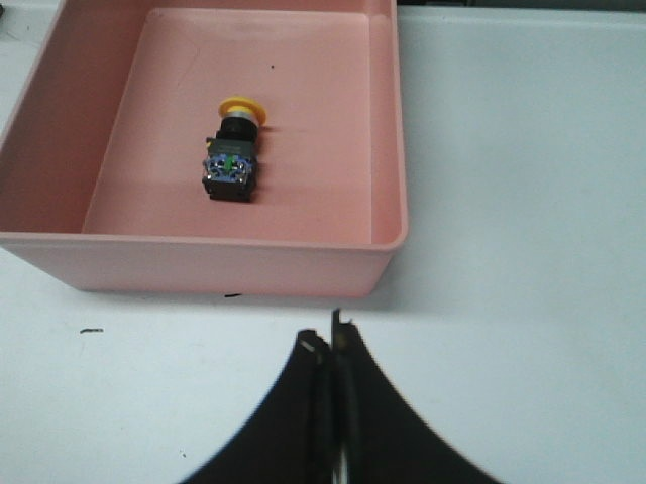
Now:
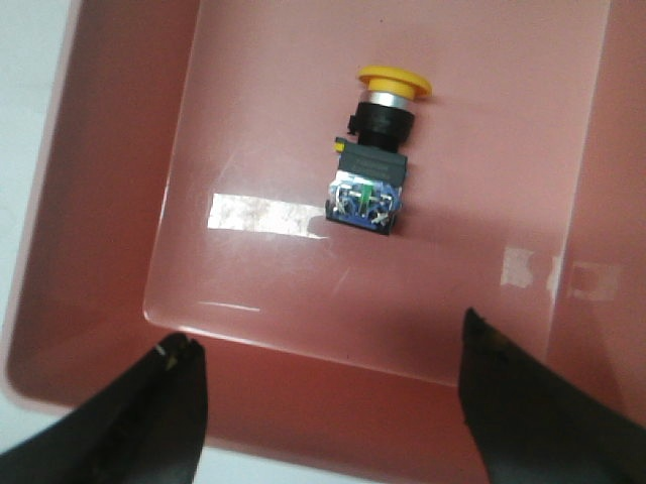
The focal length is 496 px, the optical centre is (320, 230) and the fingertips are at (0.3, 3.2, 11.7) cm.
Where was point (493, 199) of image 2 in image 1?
[320, 176]
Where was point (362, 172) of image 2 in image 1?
[224, 152]
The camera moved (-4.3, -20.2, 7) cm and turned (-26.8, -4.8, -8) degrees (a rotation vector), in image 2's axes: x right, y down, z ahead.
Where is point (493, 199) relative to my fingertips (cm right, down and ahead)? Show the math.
Match in image 1: (320, 176)
Lens distortion: small
Corrected for the turn = (320, 176) rotated by (26.8, 4.8, 8) degrees = (394, -88)
Shift in y = -88 − 199 = -287 px
Pixels from centre = -88 − 230 = -318 px
Depth = (focal length × move down − pixels from centre × move ahead) ÷ shift = (496 × (-20.2) − (-318) × 7) ÷ (-287) = (-10019.2 − (-2226)) ÷ (-287) = -7793.2 ÷ (-287) = 27.2 cm
Right of the camera = (x − centre x) × depth ÷ focal length = (493 − 320) × 27.2 ÷ 496 = 9.5 cm
Down from the camera = (y − centre y) × depth ÷ focal length = (199 − 230) × 27.2 ÷ 496 = -1.7 cm
From the fingertips = (right, down, depth) − fingertips = (9.5, -1.7, 27.2) − (0.3, 3.2, 11.7) = (9.2, -4.9, 15.5) cm
Between the fingers? no
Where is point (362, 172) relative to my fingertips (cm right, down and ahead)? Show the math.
Match in image 1: (224, 152)
Lens distortion: small
Corrected for the turn = (224, 152) rotated by (26.8, 4.8, 8) degrees = (284, -137)
Shift in y = -137 − 172 = -309 px
Pixels from centre = -137 − 230 = -367 px
Depth = (focal length × move down − pixels from centre × move ahead) ÷ shift = (496 × (-20.2) − (-367) × 7) ÷ (-309) = (-10019.2 − (-2569)) ÷ (-309) = -7450.2 ÷ (-309) = 24.1 cm
Right of the camera = (x − centre x) × depth ÷ focal length = (362 − 320) × 24.1 ÷ 496 = 2.0 cm
Down from the camera = (y − centre y) × depth ÷ focal length = (172 − 230) × 24.1 ÷ 496 = -2.8 cm
From the fingertips = (right, down, depth) − fingertips = (2.0, -2.8, 24.1) − (0.3, 3.2, 11.7) = (1.7, -6.0, 12.4) cm
Between the fingers? no
